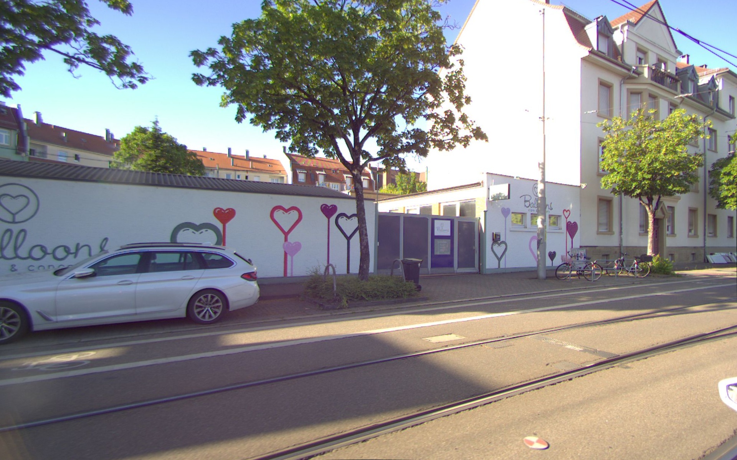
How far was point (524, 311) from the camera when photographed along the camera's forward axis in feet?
26.4

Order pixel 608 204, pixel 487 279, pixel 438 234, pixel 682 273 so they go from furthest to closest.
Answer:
pixel 608 204, pixel 682 273, pixel 438 234, pixel 487 279

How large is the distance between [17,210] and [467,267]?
47.4 ft

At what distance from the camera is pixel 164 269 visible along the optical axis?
7.00 m

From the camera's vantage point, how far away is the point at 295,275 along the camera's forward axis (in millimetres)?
12009

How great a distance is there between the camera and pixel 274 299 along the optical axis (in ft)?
31.6

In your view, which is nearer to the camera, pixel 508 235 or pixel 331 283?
pixel 331 283

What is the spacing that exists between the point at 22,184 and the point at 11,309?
4.23 m

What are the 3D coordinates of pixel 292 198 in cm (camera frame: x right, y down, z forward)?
(-250, -104, 1197)

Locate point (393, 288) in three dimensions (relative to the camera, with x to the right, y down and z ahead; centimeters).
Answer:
(58, 144, 1008)

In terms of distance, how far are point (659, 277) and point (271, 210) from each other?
53.4 ft

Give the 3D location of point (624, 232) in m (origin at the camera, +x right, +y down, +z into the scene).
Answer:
(15.03, -0.03, 22.46)

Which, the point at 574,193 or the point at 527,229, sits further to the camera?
the point at 574,193

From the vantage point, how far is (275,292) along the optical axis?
9970mm

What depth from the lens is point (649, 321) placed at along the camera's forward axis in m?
7.06

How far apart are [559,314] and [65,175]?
477 inches

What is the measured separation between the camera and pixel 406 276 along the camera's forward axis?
11.1 m

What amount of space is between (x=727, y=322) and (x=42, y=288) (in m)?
12.1

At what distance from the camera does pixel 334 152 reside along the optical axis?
1055 centimetres

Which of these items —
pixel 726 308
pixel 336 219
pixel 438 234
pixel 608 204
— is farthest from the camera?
pixel 608 204

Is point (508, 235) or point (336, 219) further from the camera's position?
point (508, 235)

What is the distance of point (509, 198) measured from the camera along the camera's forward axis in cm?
1723

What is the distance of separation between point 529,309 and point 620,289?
215 inches
